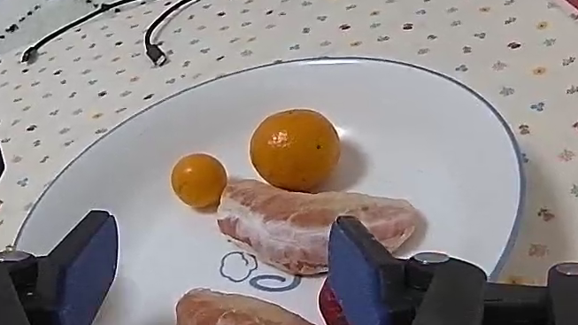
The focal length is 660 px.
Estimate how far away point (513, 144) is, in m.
0.227
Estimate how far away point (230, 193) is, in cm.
29.0
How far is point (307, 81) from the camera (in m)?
0.327
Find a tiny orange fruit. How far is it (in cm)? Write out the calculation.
Location: (199, 180)
Edges: (172, 170), (223, 191)
Size in pixels = √((223 - 172)² + (191 - 170)²) = 55 px
Physical size ≈ 2.5 cm
Distance from the camera = focal length × physical size / size in pixels = 660 × 2.5 / 55 = 30.0 cm
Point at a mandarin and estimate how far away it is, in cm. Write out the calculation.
Location: (295, 149)
Edges: (250, 150), (341, 150)
Size in pixels = 341 - 250 = 91 px
Physical size ≈ 4.0 cm
Distance from the camera = focal length × physical size / size in pixels = 660 × 4.0 / 91 = 29.0 cm
